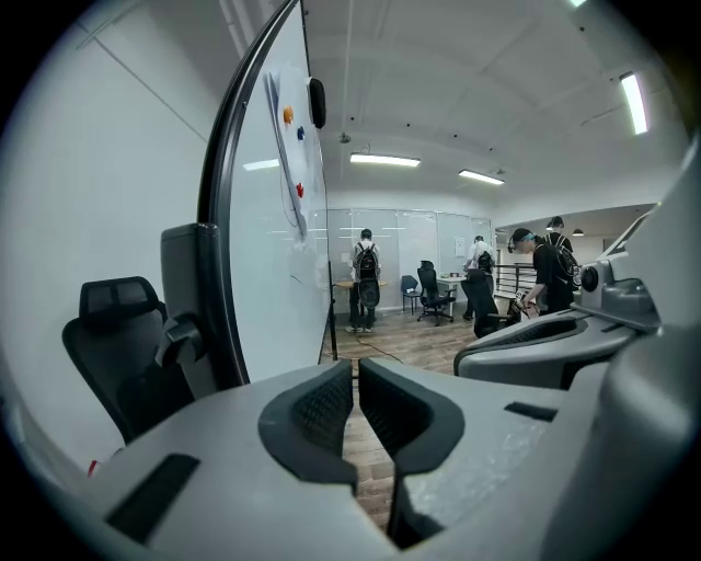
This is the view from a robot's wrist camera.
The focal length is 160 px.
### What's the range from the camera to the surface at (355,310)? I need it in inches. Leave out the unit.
121.4

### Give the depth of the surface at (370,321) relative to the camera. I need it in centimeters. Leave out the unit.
302.9

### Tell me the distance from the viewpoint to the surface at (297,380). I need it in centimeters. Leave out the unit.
7.5

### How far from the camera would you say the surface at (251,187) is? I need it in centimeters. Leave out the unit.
12.5

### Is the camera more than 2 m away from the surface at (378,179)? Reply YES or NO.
YES.

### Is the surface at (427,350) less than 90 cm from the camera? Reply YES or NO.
NO.

